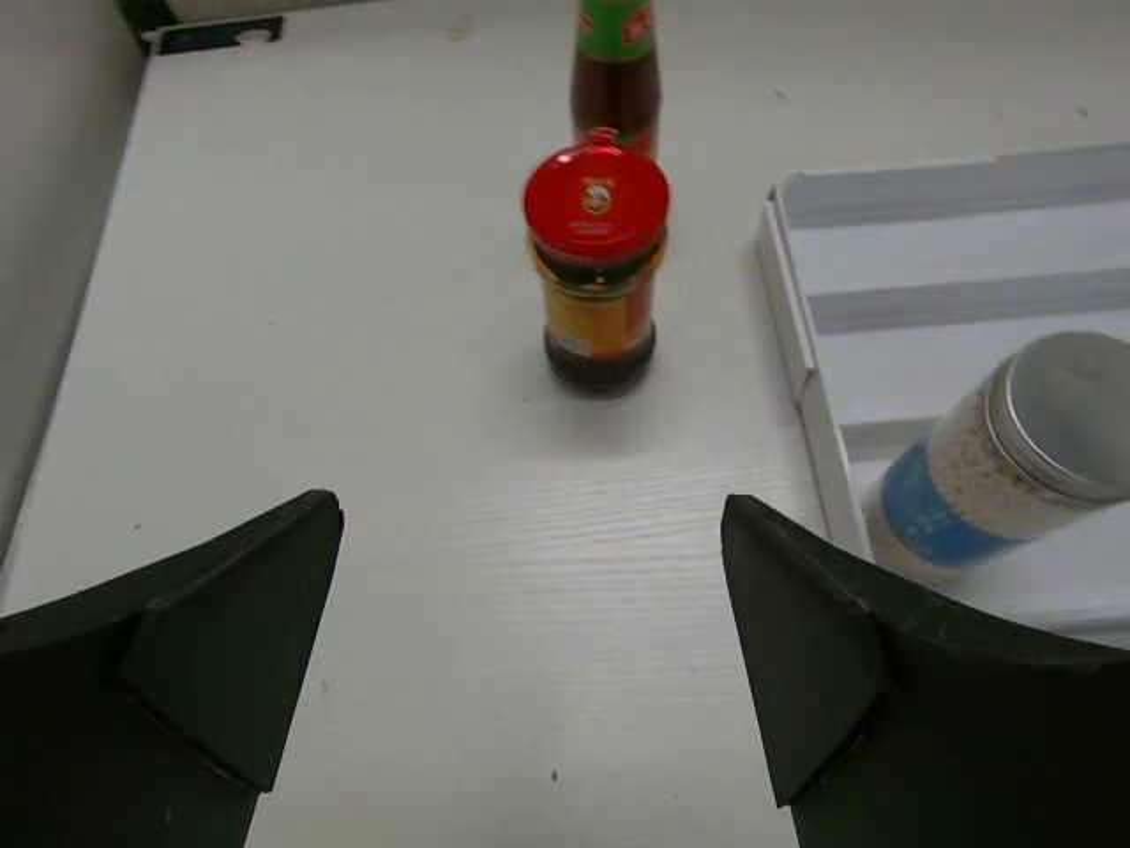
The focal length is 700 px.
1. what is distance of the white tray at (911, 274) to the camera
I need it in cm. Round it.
Approx. 42 cm.
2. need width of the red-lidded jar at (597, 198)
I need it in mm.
Approx. 58 mm.
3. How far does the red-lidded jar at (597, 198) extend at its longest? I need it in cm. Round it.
Approx. 14 cm.
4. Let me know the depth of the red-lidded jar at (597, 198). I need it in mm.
Approx. 301 mm.
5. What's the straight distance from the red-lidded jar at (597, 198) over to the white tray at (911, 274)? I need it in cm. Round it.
Approx. 24 cm.
